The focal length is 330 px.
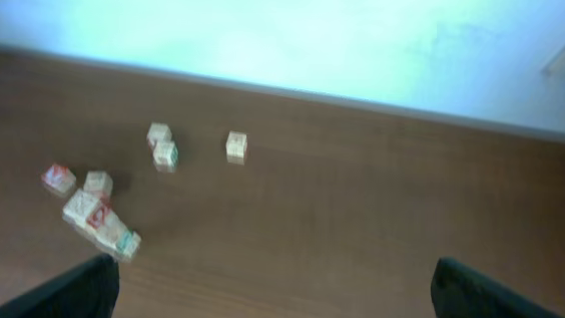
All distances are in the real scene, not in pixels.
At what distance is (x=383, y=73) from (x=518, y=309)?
1.946 ft

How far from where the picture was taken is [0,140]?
571mm

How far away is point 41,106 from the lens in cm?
61.8

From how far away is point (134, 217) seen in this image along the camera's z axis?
51.4cm

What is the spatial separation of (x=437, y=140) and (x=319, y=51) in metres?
0.28

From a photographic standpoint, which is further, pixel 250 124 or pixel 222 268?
pixel 250 124

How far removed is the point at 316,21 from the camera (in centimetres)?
53.9

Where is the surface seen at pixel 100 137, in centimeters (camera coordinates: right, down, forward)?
(-33.6, -3.9, 58.8)

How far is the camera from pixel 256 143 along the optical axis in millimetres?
602

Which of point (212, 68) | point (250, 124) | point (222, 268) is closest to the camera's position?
point (222, 268)

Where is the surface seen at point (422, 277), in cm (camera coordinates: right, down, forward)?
(20.8, 17.7, 49.2)

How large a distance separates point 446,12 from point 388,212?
323mm

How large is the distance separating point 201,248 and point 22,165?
0.36 metres

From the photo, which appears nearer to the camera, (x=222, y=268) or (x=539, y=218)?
(x=222, y=268)

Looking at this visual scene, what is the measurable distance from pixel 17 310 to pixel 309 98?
0.63m

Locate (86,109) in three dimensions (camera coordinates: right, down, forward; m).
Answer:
(-0.383, -0.096, 0.620)

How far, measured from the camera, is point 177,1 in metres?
0.54

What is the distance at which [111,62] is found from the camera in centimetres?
69.1

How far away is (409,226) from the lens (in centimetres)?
53.4

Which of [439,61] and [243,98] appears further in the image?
[243,98]

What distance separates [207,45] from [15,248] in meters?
0.46

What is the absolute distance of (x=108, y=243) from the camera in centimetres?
41.9

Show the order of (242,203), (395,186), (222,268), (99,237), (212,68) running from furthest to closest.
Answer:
(212,68) > (395,186) > (242,203) > (222,268) > (99,237)
